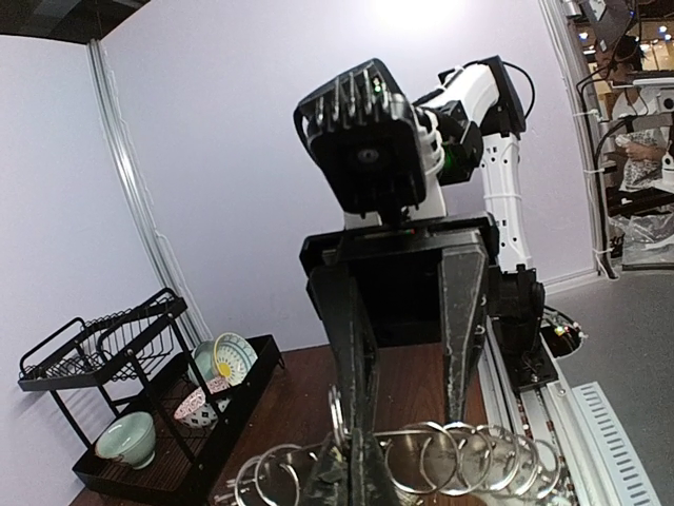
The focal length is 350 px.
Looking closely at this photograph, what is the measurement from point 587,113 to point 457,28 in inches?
11.52

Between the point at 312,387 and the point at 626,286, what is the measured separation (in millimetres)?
635

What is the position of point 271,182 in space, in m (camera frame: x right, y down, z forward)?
(-0.161, -0.171, 0.727)

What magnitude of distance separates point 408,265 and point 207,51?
29.72 inches

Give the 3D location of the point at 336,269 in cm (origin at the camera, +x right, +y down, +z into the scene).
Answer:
(-0.5, 0.3, 16.1)

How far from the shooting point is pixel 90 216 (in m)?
0.662

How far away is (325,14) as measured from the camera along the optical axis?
0.580m

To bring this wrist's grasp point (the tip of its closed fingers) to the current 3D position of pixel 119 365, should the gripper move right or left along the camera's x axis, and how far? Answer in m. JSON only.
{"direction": "left", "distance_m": 0.262}

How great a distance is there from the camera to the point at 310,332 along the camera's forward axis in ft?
2.737

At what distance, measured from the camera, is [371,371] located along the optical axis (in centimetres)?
15.9

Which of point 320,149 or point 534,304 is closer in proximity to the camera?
point 320,149

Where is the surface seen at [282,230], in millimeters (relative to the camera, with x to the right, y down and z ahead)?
(-140, -72, 759)

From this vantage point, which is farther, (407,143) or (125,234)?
(125,234)

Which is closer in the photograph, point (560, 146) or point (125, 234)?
point (560, 146)

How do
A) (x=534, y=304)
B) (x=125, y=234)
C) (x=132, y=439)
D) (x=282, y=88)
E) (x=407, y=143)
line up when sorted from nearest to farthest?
(x=407, y=143)
(x=534, y=304)
(x=132, y=439)
(x=282, y=88)
(x=125, y=234)

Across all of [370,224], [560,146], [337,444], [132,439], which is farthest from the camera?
[560,146]

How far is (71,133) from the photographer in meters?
0.619

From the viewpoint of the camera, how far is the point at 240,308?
854mm

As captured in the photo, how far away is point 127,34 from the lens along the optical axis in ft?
2.150

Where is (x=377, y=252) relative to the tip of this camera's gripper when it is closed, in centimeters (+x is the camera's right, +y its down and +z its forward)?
(1.3, -5.7, 6.6)

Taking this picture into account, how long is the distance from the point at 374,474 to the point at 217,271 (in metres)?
0.831

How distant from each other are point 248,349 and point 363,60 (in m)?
0.620

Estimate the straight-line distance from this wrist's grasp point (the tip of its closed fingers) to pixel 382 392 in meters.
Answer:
0.481

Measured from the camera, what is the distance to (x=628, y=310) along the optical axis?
47.8cm

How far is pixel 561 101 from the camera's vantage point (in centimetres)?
54.9

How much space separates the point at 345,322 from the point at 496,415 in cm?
38.0

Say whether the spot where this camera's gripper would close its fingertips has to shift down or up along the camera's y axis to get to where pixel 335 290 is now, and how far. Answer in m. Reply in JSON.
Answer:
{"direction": "up", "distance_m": 0.041}
